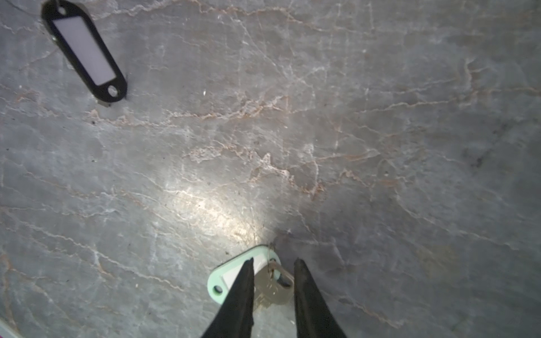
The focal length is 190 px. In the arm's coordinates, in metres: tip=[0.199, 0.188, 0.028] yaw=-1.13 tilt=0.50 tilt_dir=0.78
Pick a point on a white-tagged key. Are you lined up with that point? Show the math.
White-tagged key: at (272, 291)
Where the gripper would land: (275, 258)
Error right in the image ≈ -0.001 m
Error up in the image ≈ -0.015 m
Image right, in the arm's axes = (cos(yaw), sin(yaw)) = (cos(-1.13), sin(-1.13)) = (0.427, -0.904)
Image up, in the arm's axes = (-sin(yaw), cos(yaw)) = (0.904, 0.427)
Move = error right * image right + error up * image up = -0.001 * (0.427, -0.904) + (-0.015) * (0.904, 0.427) = (-0.014, -0.006) m
Target = tip + move = (0.199, 0.188) + (-0.014, -0.006) = (0.185, 0.182) m
Distance to move = sqrt((-0.014)^2 + (-0.006)^2) = 0.015 m
Lined up (within 0.02 m)? 0.015 < 0.02, so yes
